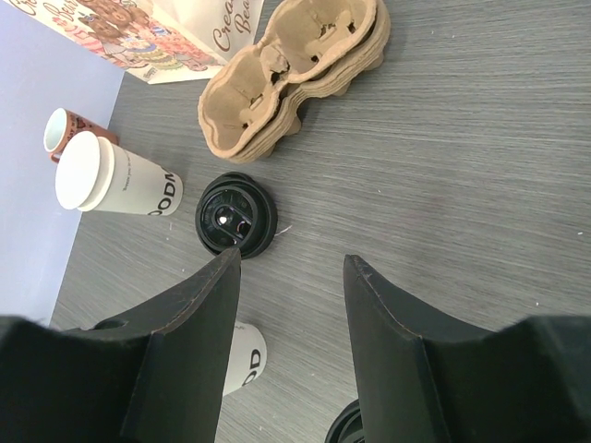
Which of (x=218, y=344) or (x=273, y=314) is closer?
(x=218, y=344)

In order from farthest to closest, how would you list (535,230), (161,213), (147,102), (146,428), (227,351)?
(147,102)
(161,213)
(535,230)
(227,351)
(146,428)

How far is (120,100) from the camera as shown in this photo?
24.52 inches

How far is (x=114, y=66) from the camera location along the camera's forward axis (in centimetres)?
67.8

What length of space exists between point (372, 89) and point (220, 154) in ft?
0.550

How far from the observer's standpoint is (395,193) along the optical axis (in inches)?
13.03

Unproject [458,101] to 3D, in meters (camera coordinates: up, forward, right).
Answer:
(0.104, 0.314, 0.142)

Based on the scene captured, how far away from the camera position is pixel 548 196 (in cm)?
26.7

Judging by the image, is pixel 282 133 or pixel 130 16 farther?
pixel 130 16

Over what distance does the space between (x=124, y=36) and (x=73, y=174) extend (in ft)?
0.605

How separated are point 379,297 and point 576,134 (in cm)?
26.5

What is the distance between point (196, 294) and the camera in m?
0.096

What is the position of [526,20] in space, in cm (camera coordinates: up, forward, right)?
(16.6, 29.6, 19.0)

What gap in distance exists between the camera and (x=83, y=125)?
54.4 centimetres

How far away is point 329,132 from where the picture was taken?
381mm

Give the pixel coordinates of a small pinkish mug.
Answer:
(63,128)

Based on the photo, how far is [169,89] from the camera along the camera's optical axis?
0.549m

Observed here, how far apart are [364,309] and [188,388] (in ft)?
0.168
